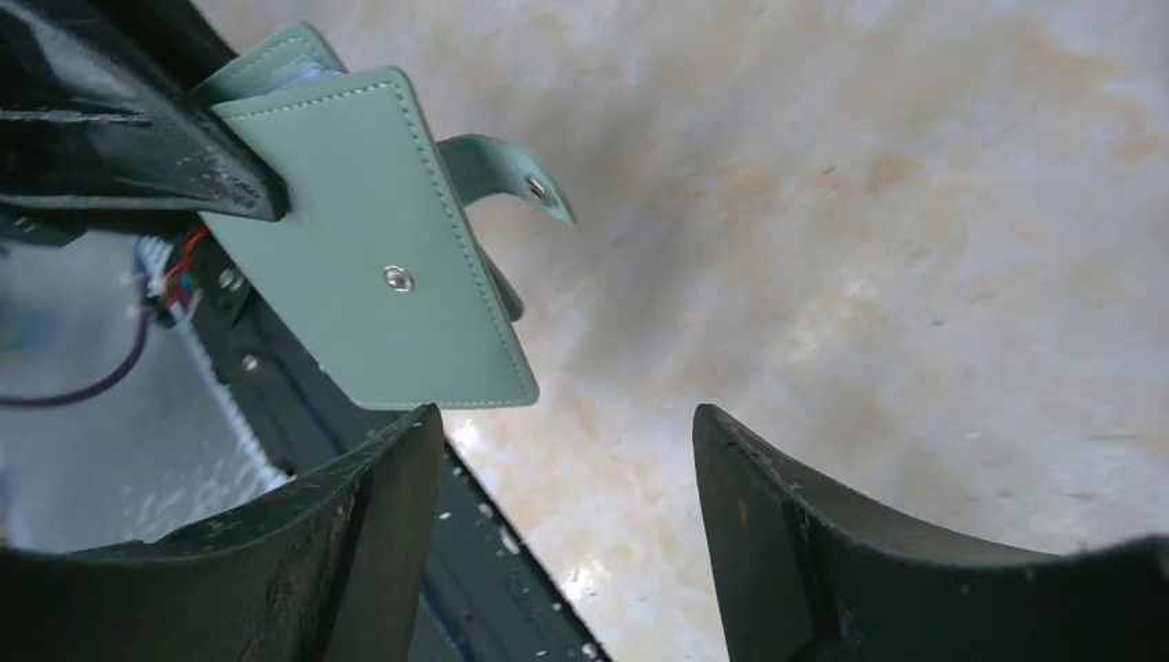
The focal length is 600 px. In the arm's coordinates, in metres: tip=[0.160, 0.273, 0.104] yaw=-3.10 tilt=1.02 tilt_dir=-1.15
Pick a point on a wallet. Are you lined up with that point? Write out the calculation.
Wallet: pixel (379, 282)
Going straight down, the gripper lands at: (694, 397)
Offset right in the picture ≈ -0.052 m
Offset up in the picture ≈ 0.036 m
Picture right, in the arm's axes = (cos(yaw), sin(yaw)) = (cos(-3.10), sin(-3.10)) = (-0.999, -0.042)
Picture up, in the arm's axes = (-sin(yaw), cos(yaw)) = (0.042, -0.999)
Move = offset right × picture right + offset up × picture up = -0.052 × (-0.999, -0.042) + 0.036 × (0.042, -0.999) = (0.053, -0.034) m
Goal = tip + move = (0.160, 0.273) + (0.053, -0.034) = (0.213, 0.239) m
Length of the move = √(0.053² + (-0.034)²) = 0.063 m
Lined up (within 0.02 m)? 0.063 ≥ 0.02, so no
